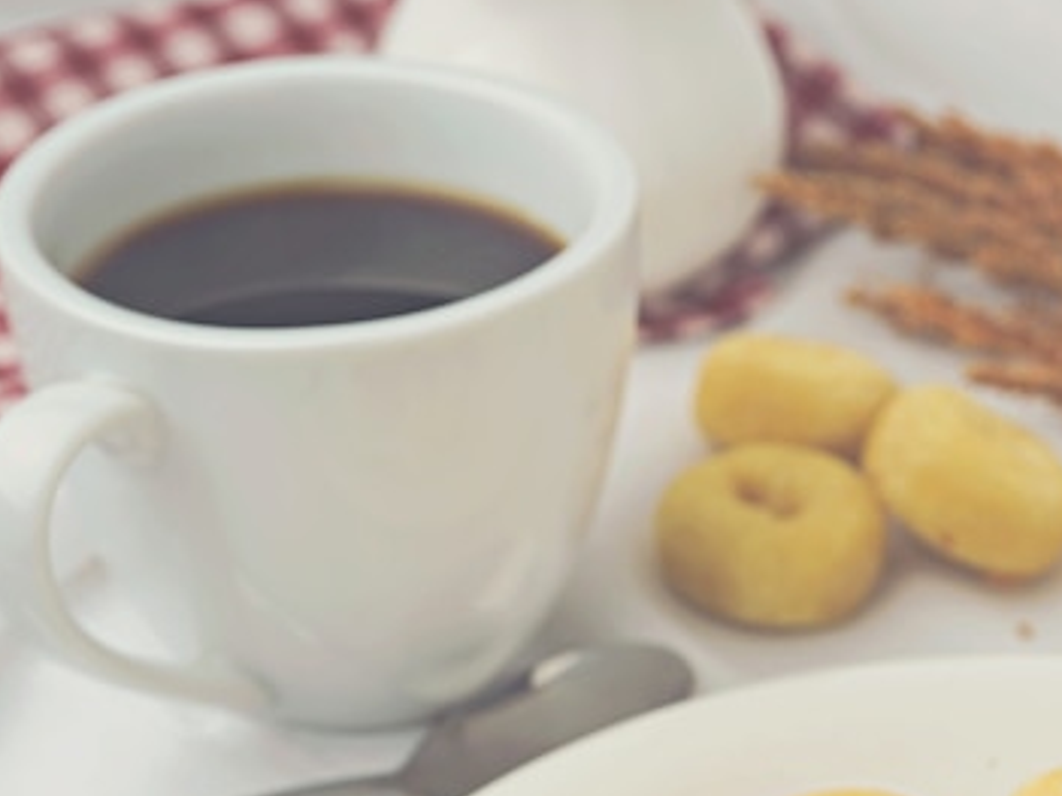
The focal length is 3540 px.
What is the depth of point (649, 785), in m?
0.516
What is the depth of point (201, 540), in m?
0.526
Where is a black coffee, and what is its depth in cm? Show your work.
Position in the image: (316, 255)
Edge pixels: (80, 273), (558, 243)
Span in pixels = √((558 - 80)² + (273 - 243)²) = 479 px
True span ≈ 7.6 cm
Distance from the camera = focal length · true span / span in pixels = 3540 · 7.6 / 479 = 56.2 cm
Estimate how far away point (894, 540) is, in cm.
61.1
